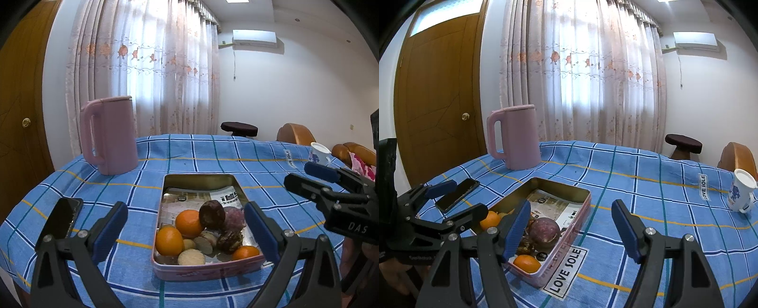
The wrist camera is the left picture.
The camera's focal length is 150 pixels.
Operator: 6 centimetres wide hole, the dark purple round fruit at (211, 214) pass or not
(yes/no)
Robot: Yes
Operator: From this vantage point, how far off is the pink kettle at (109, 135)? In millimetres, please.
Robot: 339 millimetres, roughly.
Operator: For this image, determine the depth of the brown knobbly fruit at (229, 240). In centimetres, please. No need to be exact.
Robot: That's 16 centimetres.
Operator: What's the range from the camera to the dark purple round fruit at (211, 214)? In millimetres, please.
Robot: 178 millimetres, roughly.
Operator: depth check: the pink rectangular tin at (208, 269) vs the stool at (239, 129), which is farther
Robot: I think the stool.
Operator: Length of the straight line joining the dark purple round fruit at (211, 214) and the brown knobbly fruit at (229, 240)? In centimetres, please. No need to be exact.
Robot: Close to 4 centimetres.
